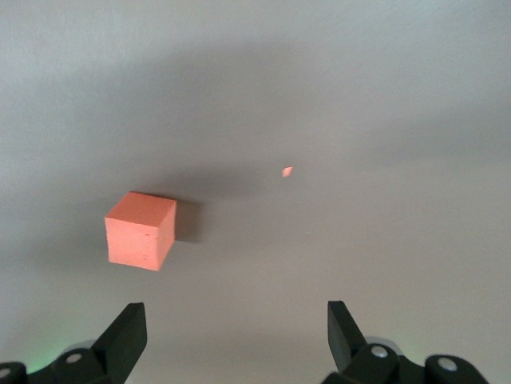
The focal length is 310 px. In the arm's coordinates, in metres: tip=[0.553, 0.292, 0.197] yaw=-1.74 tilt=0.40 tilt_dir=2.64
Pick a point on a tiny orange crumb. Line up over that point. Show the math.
Tiny orange crumb: at (287, 171)
Spot straight below the gripper: (270, 162)
Offset right in the image ≈ 0.020 m
Offset up in the image ≈ -0.010 m
Image right, in the arm's axes = (cos(yaw), sin(yaw)) = (cos(-1.74), sin(-1.74)) = (-0.168, -0.986)
Image up, in the arm's axes = (-sin(yaw), cos(yaw)) = (0.986, -0.168)
Move = offset right × image right + offset up × image up = 0.020 × (-0.168, -0.986) + (-0.010) × (0.986, -0.168) = (-0.013, -0.018) m
Target = tip + move = (0.553, 0.292) + (-0.013, -0.018) = (0.540, 0.274) m
Distance to move = √((-0.013)² + (-0.018)²) = 0.022 m
Lined up before moving (within 0.02 m)? 0.022 ≥ 0.02, so no
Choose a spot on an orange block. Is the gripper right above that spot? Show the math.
Orange block: at (140, 231)
Spot straight below the gripper: (270, 162)
Offset right in the image ≈ -0.133 m
Offset up in the image ≈ -0.060 m
Image right, in the arm's axes = (cos(yaw), sin(yaw)) = (cos(-1.74), sin(-1.74)) = (-0.168, -0.986)
Image up, in the arm's axes = (-sin(yaw), cos(yaw)) = (0.986, -0.168)
Move = offset right × image right + offset up × image up = -0.133 × (-0.168, -0.986) + (-0.060) × (0.986, -0.168) = (-0.037, 0.141) m
Target = tip + move = (0.553, 0.292) + (-0.037, 0.141) = (0.516, 0.433) m
Distance to move = √((-0.037)² + 0.141²) = 0.146 m
Lined up (within 0.02 m)? 0.146 ≥ 0.02, so no
